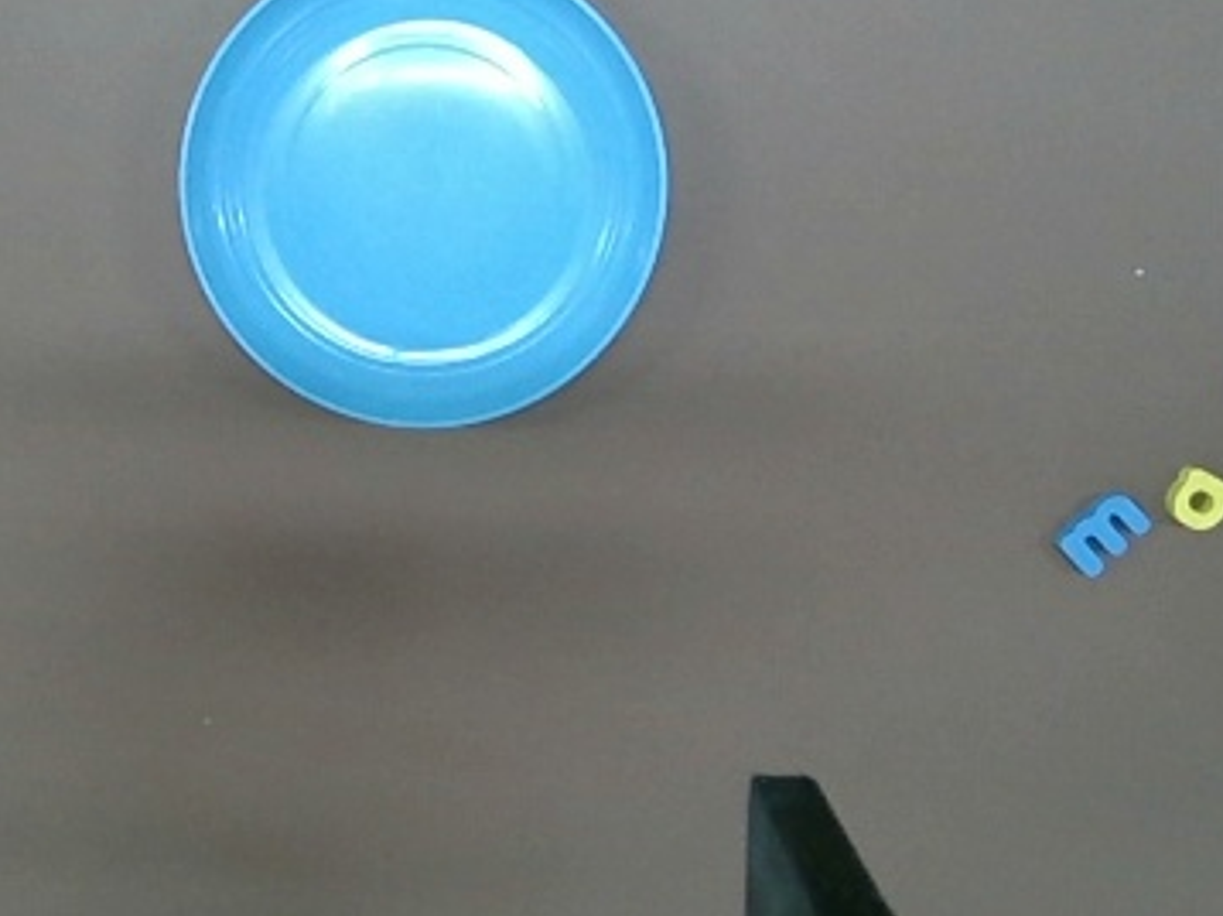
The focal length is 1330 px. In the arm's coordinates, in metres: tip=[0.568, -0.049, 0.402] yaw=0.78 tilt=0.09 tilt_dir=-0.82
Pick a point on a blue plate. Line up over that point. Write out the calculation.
Blue plate: at (421, 138)
Spot straight below the gripper: (421, 285)
Gap right in the picture ≈ 0.000 m
Gap up in the picture ≈ 0.062 m
Picture right, in the arm's axes = (cos(yaw), sin(yaw)) = (cos(0.78), sin(0.78)) = (0.711, 0.703)
Picture up, in the arm's axes = (-sin(yaw), cos(yaw)) = (-0.703, 0.711)
Move = gap right · picture right + gap up · picture up = 0.000 · (0.711, 0.703) + 0.062 · (-0.703, 0.711) = (-0.044, 0.044) m
New position = tip + move = (0.568, -0.049) + (-0.044, 0.044) = (0.524, -0.005) m
Distance to move = √((-0.044)² + 0.044²) = 0.062 m
Already lined up (within 0.02 m)? 0.062 ≥ 0.02, so no
